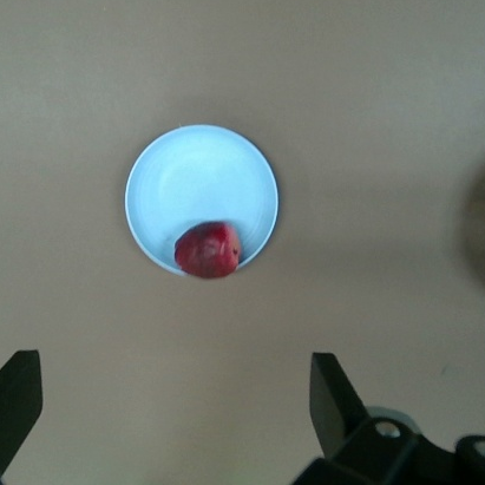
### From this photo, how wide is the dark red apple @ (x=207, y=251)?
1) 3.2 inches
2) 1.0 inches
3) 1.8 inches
1

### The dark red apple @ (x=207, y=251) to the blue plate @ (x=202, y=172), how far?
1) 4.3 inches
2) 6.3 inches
1

